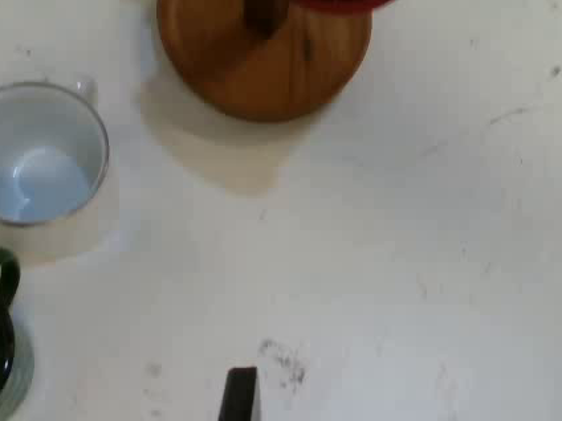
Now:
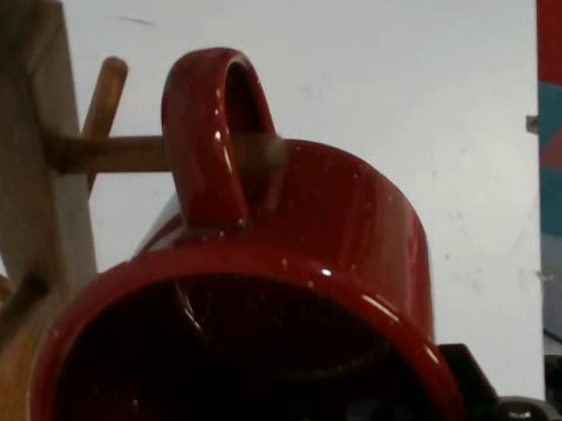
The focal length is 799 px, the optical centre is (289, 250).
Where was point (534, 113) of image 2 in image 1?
out of view
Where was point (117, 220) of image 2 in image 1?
out of view
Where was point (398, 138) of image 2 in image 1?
out of view
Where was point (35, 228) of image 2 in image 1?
out of view
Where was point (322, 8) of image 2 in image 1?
out of view
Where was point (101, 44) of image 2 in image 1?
out of view
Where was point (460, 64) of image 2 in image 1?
out of view
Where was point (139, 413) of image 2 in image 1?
out of view
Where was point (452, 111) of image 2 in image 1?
out of view
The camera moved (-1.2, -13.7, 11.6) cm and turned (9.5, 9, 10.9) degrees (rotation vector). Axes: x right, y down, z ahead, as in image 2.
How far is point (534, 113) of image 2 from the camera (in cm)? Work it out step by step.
Same point in image 1: out of view, so can't triangulate
Estimated depth ≈ 59.8 cm
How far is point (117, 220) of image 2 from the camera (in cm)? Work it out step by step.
Same point in image 1: out of view, so can't triangulate
Estimated depth ≈ 51.6 cm
